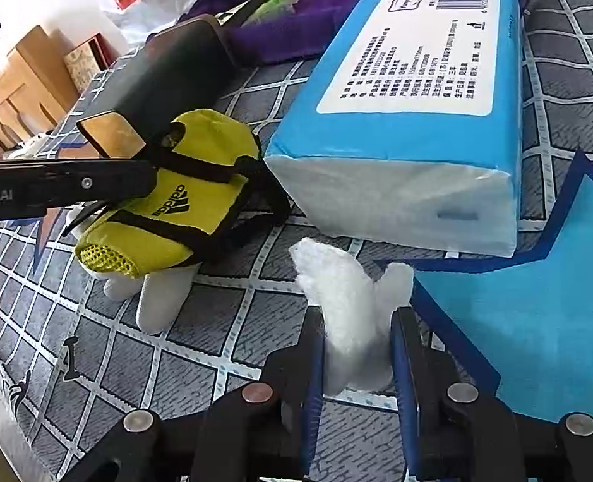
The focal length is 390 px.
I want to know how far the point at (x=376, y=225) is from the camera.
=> Estimated at 0.152 metres.
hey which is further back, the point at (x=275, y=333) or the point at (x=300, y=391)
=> Farther: the point at (x=275, y=333)
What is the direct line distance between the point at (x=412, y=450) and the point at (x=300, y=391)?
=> roughly 0.028 metres
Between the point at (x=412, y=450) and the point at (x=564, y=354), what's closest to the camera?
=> The point at (x=412, y=450) is nearer.
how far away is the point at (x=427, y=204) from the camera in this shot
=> Roughly 0.126 metres from the viewpoint.
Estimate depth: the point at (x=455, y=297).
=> Maybe 0.134 metres.
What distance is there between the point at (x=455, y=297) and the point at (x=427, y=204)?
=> That's roughly 0.038 metres.
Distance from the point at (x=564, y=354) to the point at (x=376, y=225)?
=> The distance is about 0.087 metres.
